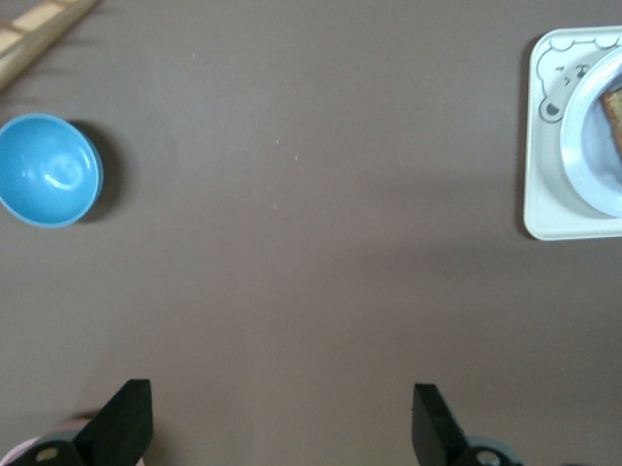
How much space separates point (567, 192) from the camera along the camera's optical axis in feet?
1.940

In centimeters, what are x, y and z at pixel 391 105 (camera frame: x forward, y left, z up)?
(57.1, -10.3, 16.3)

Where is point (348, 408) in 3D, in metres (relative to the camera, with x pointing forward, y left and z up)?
(0.648, -0.056, -0.258)

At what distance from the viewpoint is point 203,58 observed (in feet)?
1.835

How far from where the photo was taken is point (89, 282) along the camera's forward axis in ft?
2.009

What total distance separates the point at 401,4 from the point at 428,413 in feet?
1.782

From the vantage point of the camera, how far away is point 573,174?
0.586 meters

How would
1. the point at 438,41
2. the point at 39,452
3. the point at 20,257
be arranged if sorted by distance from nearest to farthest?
the point at 39,452
the point at 438,41
the point at 20,257

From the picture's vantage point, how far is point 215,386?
0.641 m

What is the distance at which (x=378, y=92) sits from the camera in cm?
56.7

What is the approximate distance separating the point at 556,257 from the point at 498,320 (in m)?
0.117

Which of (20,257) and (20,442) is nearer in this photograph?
(20,257)

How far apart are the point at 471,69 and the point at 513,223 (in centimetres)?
21.1

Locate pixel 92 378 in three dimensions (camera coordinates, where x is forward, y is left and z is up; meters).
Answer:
(0.639, 0.318, -0.211)

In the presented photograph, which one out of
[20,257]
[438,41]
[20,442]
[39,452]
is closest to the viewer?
[39,452]

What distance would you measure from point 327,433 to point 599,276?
0.450m

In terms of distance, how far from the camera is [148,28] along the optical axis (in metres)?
0.552

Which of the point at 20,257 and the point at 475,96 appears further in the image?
the point at 20,257

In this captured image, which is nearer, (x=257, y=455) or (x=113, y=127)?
(x=113, y=127)

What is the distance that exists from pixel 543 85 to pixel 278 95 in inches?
13.34

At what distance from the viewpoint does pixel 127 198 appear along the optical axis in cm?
59.2

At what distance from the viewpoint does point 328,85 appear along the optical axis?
566 mm

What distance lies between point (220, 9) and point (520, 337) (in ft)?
1.958
